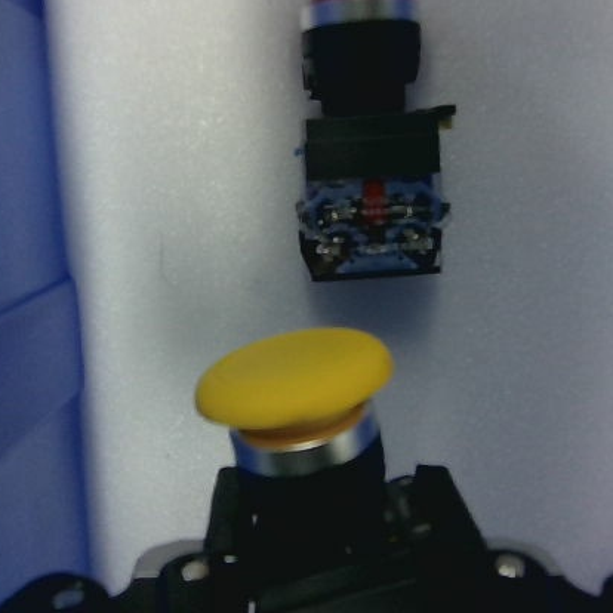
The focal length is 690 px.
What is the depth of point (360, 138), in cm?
16.3
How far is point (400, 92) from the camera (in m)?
0.168
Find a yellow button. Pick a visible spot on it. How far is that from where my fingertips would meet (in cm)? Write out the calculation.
Where the fingertips would meet: pixel (342, 506), depth ≈ 16.0 cm
Yellow button: pixel (293, 379), depth ≈ 14.4 cm
Forward = object depth - fingertip depth = 14.4 - 16.0 = -1.6 cm
Right of the fingertips ≈ -1.2 cm
Down from the fingertips ≈ -3.2 cm
Straight-line distance = √(forward² + right² + down²) = √((-1.6)² + (-1.2)² + (-3.2)²) = 3.8 cm
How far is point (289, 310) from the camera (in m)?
0.202
